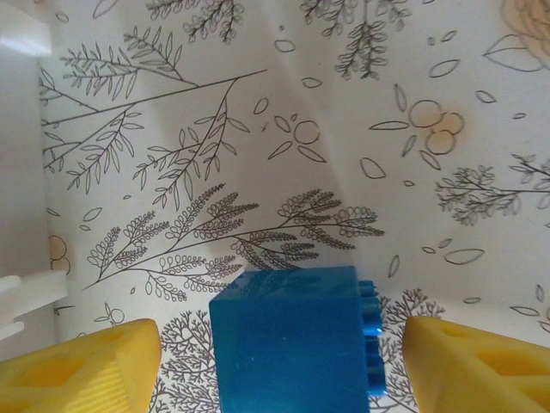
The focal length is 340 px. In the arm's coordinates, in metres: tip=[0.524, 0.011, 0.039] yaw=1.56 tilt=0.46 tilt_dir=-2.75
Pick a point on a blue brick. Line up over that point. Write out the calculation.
Blue brick: pixel (292, 335)
Going straight down, the gripper lands at: (281, 334)
Offset right in the image: about 0.005 m
Offset up in the image: about 0.004 m
Image right, in the arm's axes = (cos(yaw), sin(yaw)) = (cos(1.56), sin(1.56)) = (0.011, 1.000)
Image up, in the arm's axes = (-sin(yaw), cos(yaw)) = (-1.000, 0.011)
Move = offset right * image right + offset up * image up = 0.005 * (0.011, 1.000) + 0.004 * (-1.000, 0.011) = (-0.004, 0.005) m
Target = tip + move = (0.524, 0.011) + (-0.004, 0.005) = (0.520, 0.016) m
Length of the move = sqrt((-0.004)^2 + 0.005^2) = 0.006 m
Lined up to begin with (within 0.02 m)? 0.006 < 0.02, so yes
